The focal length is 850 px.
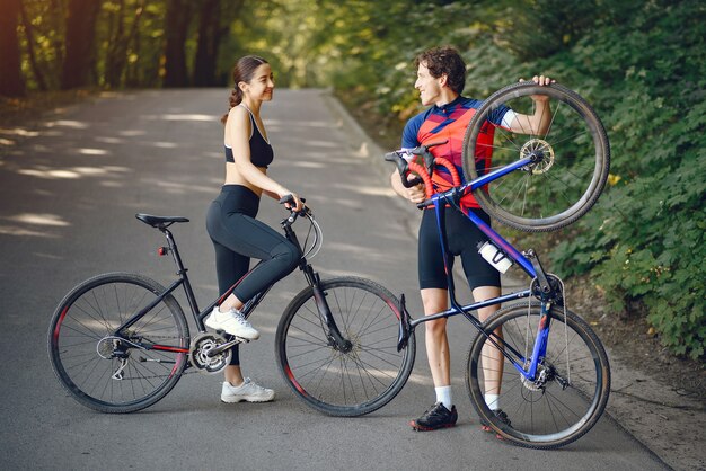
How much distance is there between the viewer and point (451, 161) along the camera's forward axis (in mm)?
4715

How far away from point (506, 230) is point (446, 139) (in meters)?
4.55

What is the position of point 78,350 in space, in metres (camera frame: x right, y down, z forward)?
(-1.86, 0.78, 5.77)

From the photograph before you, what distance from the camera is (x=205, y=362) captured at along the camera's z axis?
199 inches

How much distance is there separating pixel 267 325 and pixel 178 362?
1624 mm

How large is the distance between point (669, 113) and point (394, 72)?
7.64 metres

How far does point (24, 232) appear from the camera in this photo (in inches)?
352

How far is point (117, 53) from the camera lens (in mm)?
32125

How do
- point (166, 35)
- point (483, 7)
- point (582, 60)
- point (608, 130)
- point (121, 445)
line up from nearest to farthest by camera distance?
point (121, 445)
point (608, 130)
point (582, 60)
point (483, 7)
point (166, 35)

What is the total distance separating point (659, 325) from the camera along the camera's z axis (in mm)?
6078

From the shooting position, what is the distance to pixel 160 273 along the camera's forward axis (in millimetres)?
7840

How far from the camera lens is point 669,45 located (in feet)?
31.0

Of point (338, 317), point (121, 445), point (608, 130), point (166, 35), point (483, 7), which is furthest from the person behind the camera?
point (166, 35)

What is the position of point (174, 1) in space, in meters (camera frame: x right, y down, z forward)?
(-7.26, -9.51, 34.59)

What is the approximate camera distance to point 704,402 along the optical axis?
543 cm

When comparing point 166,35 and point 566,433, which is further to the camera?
point 166,35

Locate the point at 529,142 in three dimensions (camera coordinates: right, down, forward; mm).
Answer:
(918, -484, 4430)

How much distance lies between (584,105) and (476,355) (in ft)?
4.81

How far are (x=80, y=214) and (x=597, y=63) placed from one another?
6096 mm

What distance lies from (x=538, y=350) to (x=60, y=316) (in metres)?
2.77

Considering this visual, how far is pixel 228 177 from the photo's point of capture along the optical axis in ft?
16.6

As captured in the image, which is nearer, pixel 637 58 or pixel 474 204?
pixel 474 204
